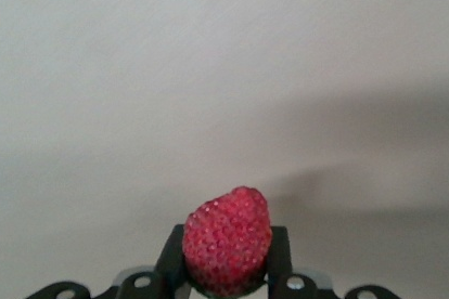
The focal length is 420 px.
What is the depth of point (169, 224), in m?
0.216
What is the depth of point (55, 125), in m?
0.219
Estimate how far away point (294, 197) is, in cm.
20.5
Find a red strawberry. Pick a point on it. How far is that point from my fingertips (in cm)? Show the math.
Where the fingertips would meet: pixel (232, 250), depth ~ 16.4 cm
Red strawberry: pixel (227, 239), depth ~ 12.7 cm
Ahead = object depth - fingertip depth = 12.7 - 16.4 = -3.7 cm
Right of the fingertips ~ 0.1 cm
Down from the fingertips ~ -1.7 cm
Straight-line distance = sqrt(ahead**2 + right**2 + down**2) = sqrt((-3.7)**2 + 0.1**2 + (-1.7)**2) = 4.1 cm
